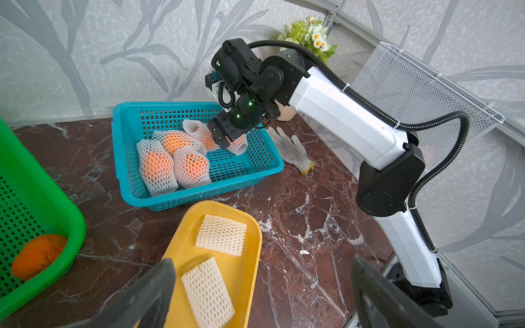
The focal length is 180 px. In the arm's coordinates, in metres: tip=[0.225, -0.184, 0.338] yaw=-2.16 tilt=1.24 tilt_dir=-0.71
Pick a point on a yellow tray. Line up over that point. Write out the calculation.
Yellow tray: at (238, 268)
Spot straight below the gripper: (196, 323)
Gap right in the picture ≈ 0.064 m
Gap up in the picture ≈ 0.086 m
Picture right, in the arm's axes = (cos(yaw), sin(yaw)) = (cos(-2.16), sin(-2.16)) = (-0.556, -0.831)
Picture up, in the arm's axes = (-sin(yaw), cos(yaw)) = (0.831, -0.556)
Move = gap right × picture right + gap up × picture up = 0.064 × (-0.556, -0.831) + 0.086 × (0.831, -0.556) = (0.036, -0.101) m
Target = tip + move = (0.225, -0.184) + (0.036, -0.101) = (0.261, -0.285) m
Length of the move = √(0.036² + (-0.101)²) = 0.107 m
Already lined up (within 0.02 m)? 0.107 ≥ 0.02, so no
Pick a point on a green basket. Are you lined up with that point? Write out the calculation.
Green basket: at (46, 216)
Spot straight below the gripper: (196, 323)
Gap right in the picture ≈ -0.292 m
Gap up in the picture ≈ 0.129 m
Picture right, in the arm's axes = (cos(yaw), sin(yaw)) = (cos(-2.16), sin(-2.16)) = (-0.556, -0.831)
Picture up, in the arm's axes = (-sin(yaw), cos(yaw)) = (0.831, -0.556)
Move = gap right × picture right + gap up × picture up = -0.292 × (-0.556, -0.831) + 0.129 × (0.831, -0.556) = (0.270, 0.171) m
Target = tip + move = (0.225, -0.184) + (0.270, 0.171) = (0.495, -0.013) m
Length of the move = √(0.270² + 0.171²) = 0.320 m
Lined up (within 0.02 m)? 0.320 ≥ 0.02, so no
